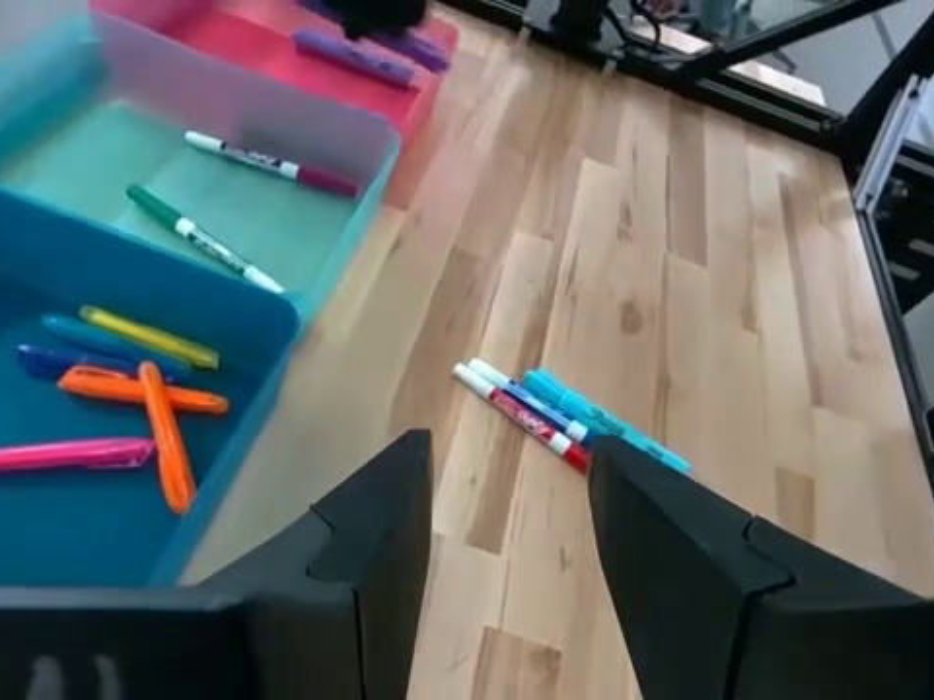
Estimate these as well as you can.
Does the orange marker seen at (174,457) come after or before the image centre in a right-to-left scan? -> after
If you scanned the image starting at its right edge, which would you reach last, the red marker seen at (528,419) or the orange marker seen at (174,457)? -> the orange marker
